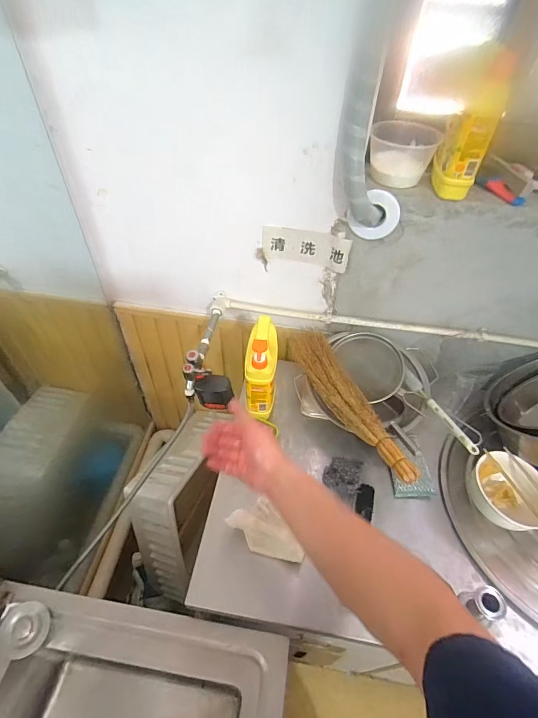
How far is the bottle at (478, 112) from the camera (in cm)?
64.1
